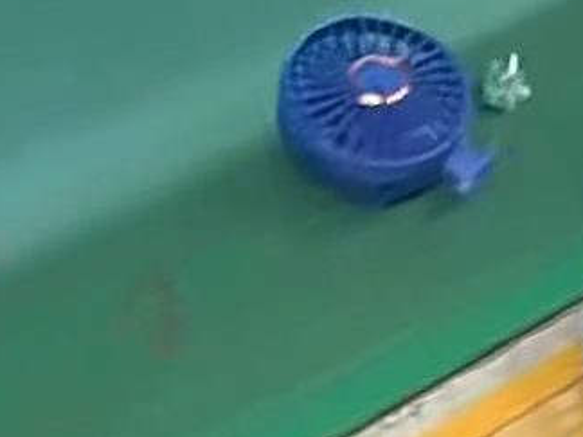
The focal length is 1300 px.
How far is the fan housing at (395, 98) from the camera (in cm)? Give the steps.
Edges: (276, 109), (474, 109)
True size ≈ 9.4 cm
Apparent size = 474 - 276 = 198 px
Distance from the camera = focal length · true size / apparent size = 1300 · 9.4 / 198 = 61.7 cm
